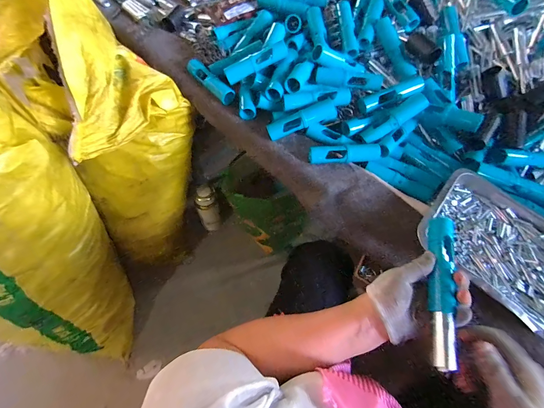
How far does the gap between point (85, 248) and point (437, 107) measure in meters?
0.762

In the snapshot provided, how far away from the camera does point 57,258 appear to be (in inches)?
21.06

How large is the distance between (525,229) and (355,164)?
28.0cm

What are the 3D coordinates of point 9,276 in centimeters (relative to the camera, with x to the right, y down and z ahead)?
(-45.3, 12.5, 47.0)

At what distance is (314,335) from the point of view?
33.3 cm

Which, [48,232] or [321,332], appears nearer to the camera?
[321,332]

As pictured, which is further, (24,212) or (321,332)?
(24,212)

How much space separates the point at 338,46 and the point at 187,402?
607mm

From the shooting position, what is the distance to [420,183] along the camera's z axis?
48.4 centimetres

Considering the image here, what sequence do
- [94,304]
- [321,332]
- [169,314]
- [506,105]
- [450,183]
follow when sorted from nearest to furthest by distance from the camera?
[321,332] → [450,183] → [506,105] → [94,304] → [169,314]

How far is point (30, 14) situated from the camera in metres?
0.518

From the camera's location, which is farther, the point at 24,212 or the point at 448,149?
the point at 448,149

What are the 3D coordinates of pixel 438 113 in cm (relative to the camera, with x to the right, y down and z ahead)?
(30.4, -16.5, 49.8)

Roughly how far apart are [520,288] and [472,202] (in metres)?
0.139

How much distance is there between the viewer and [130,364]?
838 millimetres

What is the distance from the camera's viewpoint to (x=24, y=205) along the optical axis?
41.1 centimetres

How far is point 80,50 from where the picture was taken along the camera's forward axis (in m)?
0.493

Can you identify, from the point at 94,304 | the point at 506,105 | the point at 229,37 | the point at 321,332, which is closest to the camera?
the point at 321,332

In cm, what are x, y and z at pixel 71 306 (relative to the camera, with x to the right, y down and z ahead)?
(-46.3, 23.7, 62.9)

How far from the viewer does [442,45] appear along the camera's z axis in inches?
20.04

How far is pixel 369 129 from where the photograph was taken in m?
0.499

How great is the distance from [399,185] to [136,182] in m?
0.567

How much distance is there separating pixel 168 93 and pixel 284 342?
49.0 centimetres
